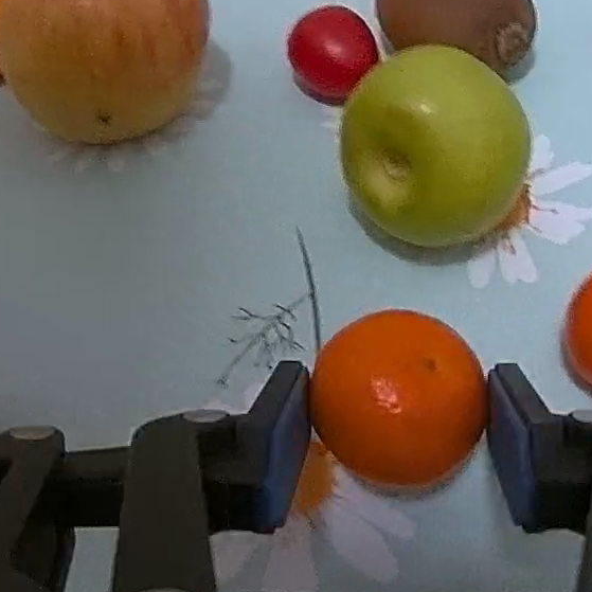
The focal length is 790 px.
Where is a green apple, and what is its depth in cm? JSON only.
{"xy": [436, 145], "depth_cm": 19.1}
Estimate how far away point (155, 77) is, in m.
0.23
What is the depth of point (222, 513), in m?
0.09
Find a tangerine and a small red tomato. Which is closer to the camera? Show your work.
Tangerine: pixel (399, 397), depth ≈ 13.0 cm
Small red tomato: pixel (333, 53), depth ≈ 25.8 cm
Depths: 13.0 < 25.8
Answer: tangerine
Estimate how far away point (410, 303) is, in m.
0.21
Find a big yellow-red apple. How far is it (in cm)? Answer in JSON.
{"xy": [103, 42], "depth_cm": 21.7}
